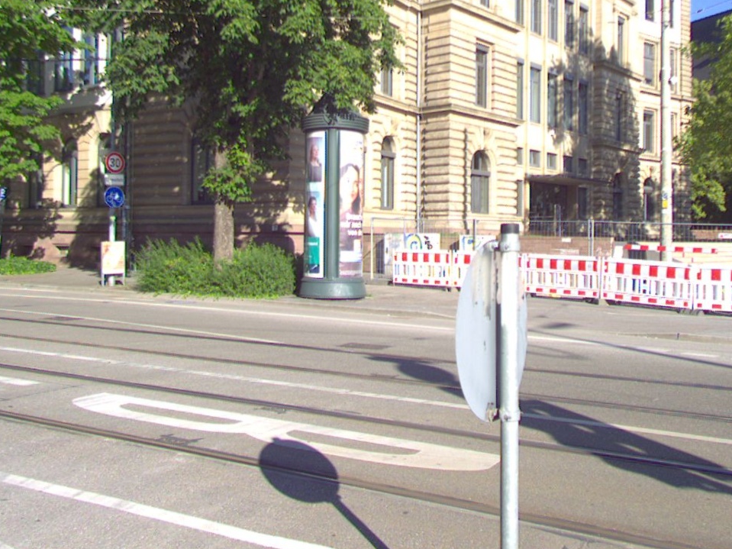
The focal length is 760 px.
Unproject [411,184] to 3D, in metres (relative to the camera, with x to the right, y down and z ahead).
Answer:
(1.96, -3.82, 32.92)

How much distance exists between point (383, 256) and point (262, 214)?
4.47 metres

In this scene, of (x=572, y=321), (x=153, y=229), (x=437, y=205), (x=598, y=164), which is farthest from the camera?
(x=598, y=164)

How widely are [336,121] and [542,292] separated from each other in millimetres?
6794

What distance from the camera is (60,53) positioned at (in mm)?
28622

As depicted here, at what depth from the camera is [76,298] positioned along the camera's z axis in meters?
19.6

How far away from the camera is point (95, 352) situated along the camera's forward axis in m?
9.91

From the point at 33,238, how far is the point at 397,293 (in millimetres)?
19225

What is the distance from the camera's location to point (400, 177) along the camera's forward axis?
3259 centimetres

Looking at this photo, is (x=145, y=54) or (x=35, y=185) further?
(x=35, y=185)

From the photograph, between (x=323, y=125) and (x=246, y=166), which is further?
(x=246, y=166)

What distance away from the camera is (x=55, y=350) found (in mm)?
10067

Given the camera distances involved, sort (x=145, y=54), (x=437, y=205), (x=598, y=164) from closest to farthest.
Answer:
1. (x=145, y=54)
2. (x=437, y=205)
3. (x=598, y=164)

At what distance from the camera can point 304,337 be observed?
1171 centimetres

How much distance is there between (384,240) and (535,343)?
1564 centimetres

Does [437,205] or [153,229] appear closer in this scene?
[153,229]

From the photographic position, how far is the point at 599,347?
36.5 ft

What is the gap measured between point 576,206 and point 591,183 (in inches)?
106

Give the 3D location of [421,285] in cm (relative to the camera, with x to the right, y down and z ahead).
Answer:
(163, 29, 2216)

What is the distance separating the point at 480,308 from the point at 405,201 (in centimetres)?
1571

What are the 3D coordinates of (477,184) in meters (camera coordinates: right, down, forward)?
(5.11, -4.02, 34.64)

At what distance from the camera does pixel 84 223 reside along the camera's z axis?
31.1 m

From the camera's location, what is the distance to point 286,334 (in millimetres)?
12100
